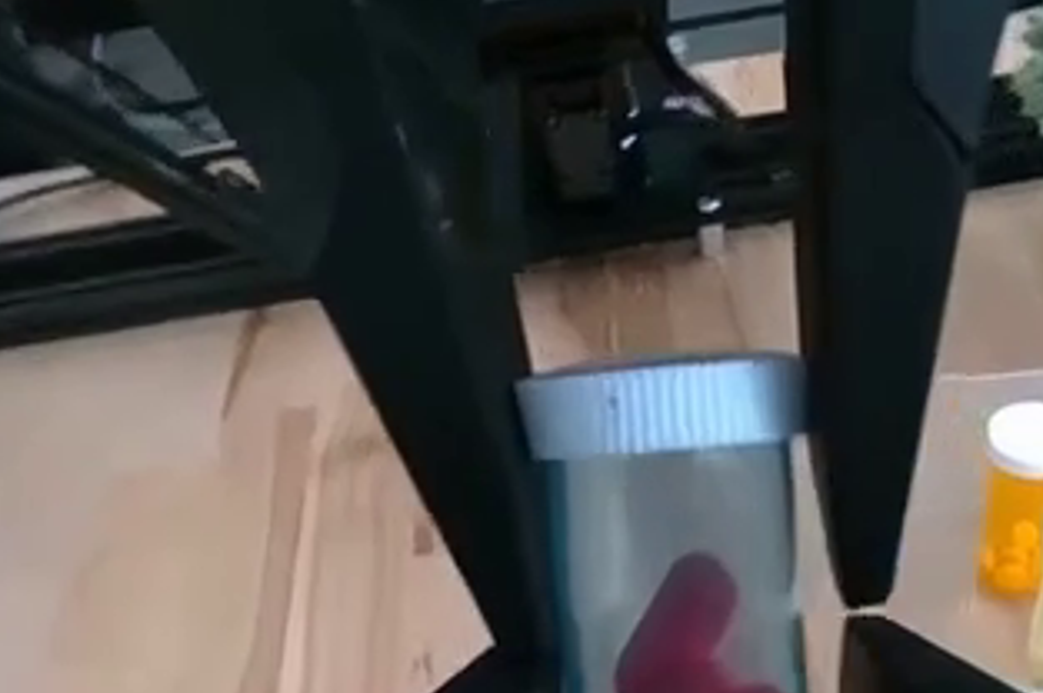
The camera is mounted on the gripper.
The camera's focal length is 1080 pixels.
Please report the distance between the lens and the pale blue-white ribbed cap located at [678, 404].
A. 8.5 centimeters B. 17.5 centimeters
A.
